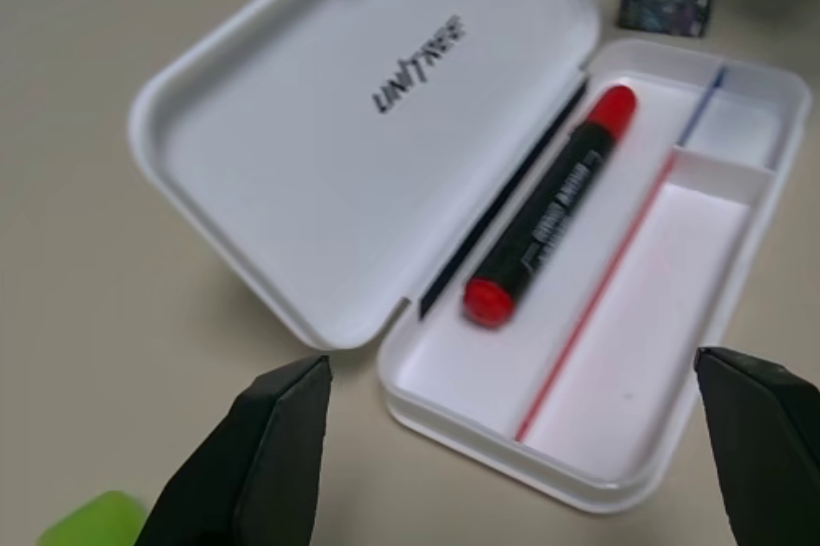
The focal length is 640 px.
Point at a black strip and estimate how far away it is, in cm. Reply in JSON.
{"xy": [507, 191], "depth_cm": 23.8}
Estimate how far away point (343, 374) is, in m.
0.203
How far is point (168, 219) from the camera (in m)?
0.248
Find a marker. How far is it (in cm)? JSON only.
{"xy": [525, 245], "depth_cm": 21.3}
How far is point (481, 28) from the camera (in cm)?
23.8
